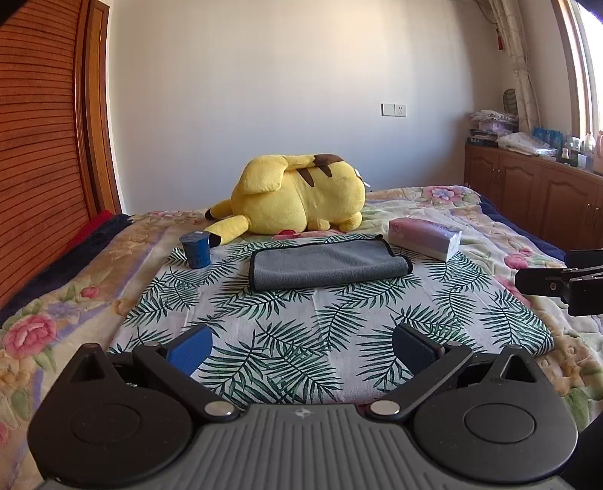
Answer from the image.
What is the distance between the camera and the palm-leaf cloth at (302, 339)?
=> 36.0 centimetres
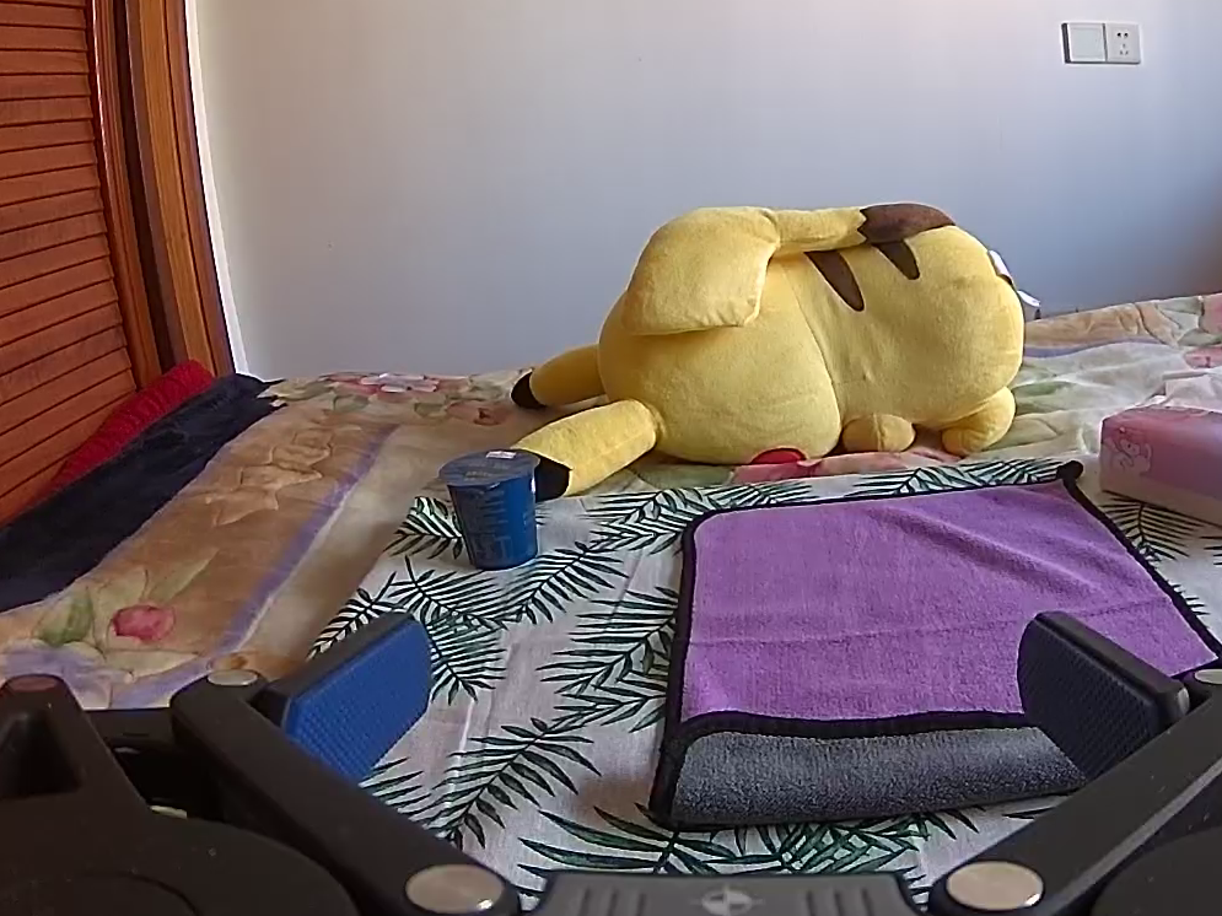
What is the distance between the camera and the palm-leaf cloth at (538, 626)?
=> 52.2 centimetres
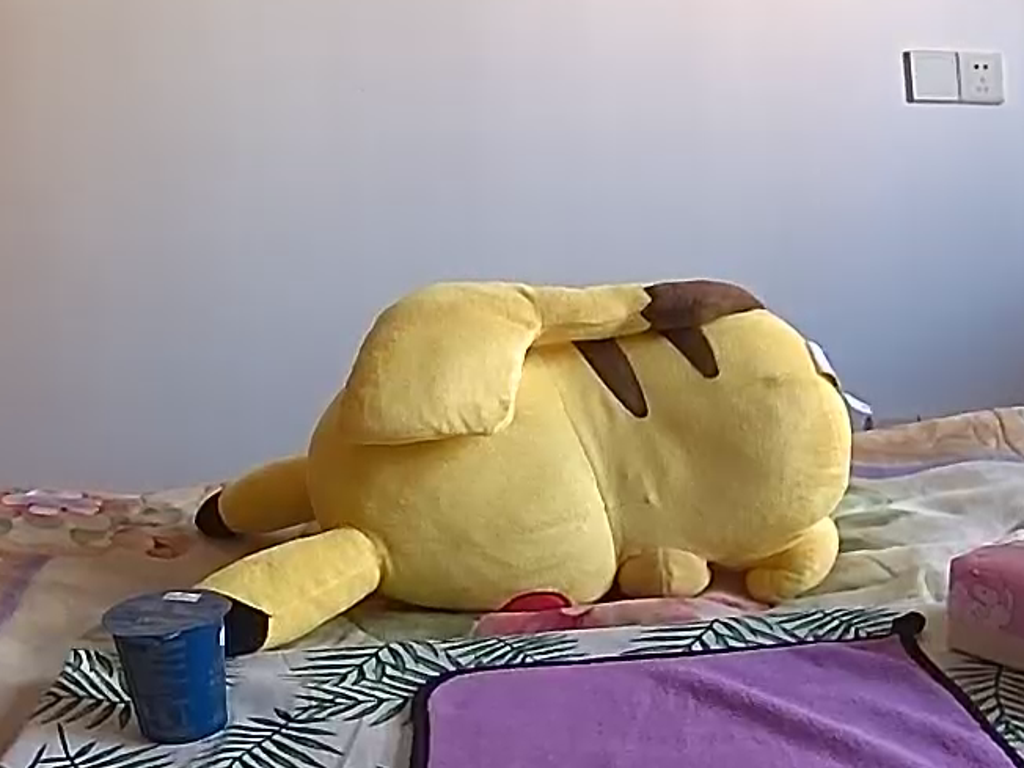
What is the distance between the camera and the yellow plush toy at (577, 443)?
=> 78.9 centimetres
